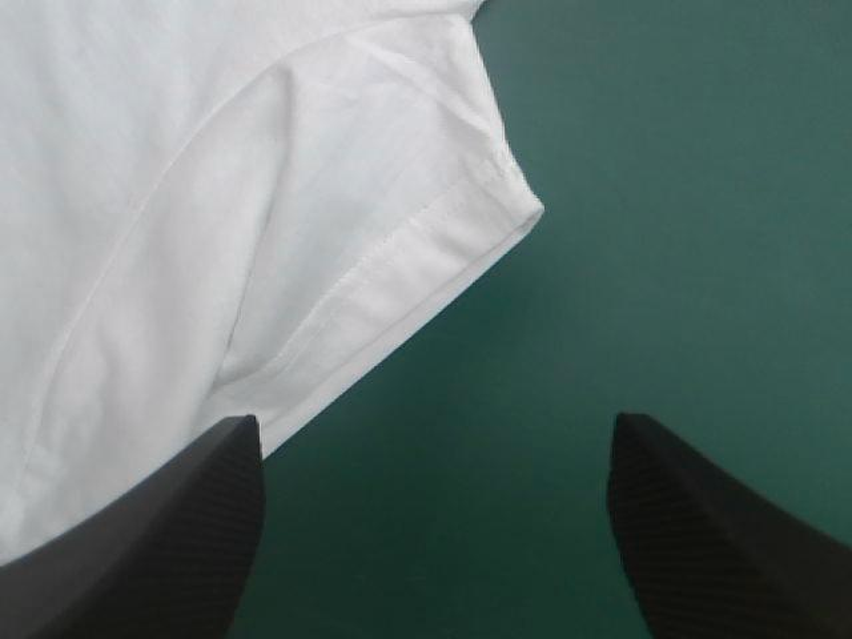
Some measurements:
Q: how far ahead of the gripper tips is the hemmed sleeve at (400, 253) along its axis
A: approximately 10.2 centimeters
